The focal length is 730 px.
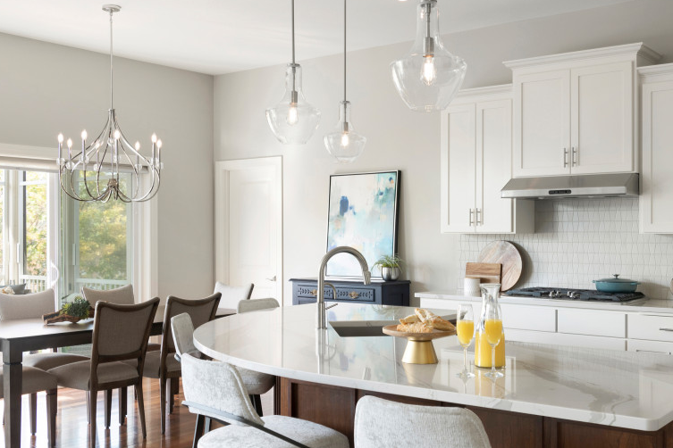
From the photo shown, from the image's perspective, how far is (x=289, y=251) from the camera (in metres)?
6.85

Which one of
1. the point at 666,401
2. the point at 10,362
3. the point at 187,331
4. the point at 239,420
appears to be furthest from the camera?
the point at 10,362

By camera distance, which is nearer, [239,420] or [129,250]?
[239,420]

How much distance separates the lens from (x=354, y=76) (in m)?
6.42

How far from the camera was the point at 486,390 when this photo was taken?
2.03 m

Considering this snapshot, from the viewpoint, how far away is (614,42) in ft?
16.4

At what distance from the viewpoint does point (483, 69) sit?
562 cm

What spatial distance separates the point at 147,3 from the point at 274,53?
1603mm

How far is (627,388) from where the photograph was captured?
6.73 ft

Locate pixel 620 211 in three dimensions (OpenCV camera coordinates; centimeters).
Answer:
(196, -9, 496)

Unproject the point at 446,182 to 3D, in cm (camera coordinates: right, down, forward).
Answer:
(83, -31, 550)

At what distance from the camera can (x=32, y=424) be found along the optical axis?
4735 mm

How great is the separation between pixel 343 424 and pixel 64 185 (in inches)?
180

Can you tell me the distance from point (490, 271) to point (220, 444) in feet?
11.1

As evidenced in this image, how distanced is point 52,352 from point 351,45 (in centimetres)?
357

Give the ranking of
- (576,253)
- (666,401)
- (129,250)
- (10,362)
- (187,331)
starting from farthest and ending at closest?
(129,250) → (576,253) → (10,362) → (187,331) → (666,401)

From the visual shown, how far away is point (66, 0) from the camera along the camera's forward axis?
5.01m

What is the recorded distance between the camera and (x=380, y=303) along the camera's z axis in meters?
5.71

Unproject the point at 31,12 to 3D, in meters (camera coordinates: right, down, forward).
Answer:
(-2.13, -1.49, 5.28)

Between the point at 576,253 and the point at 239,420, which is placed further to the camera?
the point at 576,253

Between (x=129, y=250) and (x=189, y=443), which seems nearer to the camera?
(x=189, y=443)

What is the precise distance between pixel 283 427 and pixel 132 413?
2.98 meters

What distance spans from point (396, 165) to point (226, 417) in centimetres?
399
